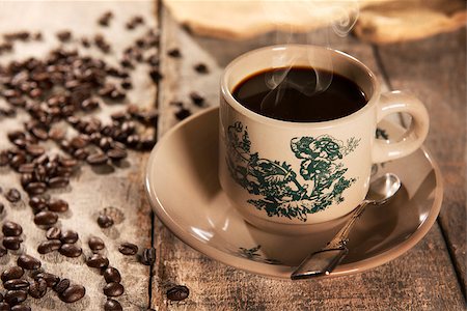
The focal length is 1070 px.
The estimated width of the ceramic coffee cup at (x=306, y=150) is 4 inches.
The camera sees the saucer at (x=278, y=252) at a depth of 22 inches.
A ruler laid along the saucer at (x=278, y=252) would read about 6 inches.
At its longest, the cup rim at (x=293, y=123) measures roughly 3 inches.
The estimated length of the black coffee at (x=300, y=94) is 3 inches.
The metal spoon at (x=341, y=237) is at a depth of 22 inches.
